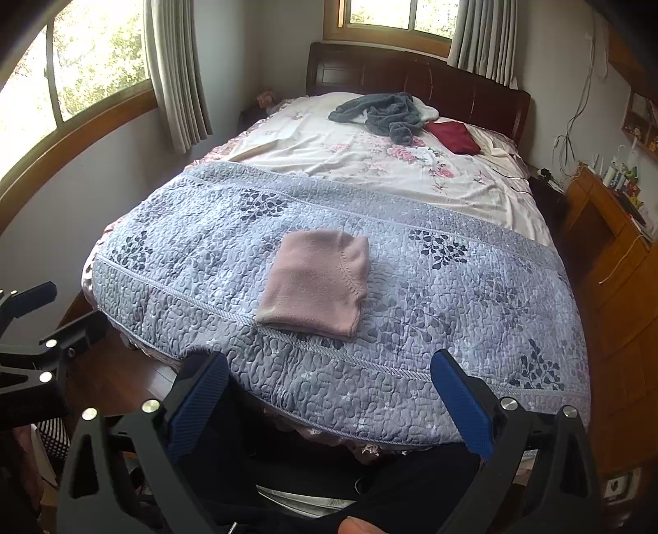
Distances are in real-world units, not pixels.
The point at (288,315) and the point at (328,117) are 138.9 centimetres apart.
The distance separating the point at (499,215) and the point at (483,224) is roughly 16.0 centimetres.
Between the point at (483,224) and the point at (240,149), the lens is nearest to the point at (483,224).
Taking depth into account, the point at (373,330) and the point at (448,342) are 18.2 centimetres apart.
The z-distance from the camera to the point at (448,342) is 51.9 centimetres.
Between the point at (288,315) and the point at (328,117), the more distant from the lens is the point at (328,117).
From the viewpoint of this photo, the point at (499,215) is 85.5 centimetres away.
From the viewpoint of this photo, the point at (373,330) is 53.5 centimetres away.
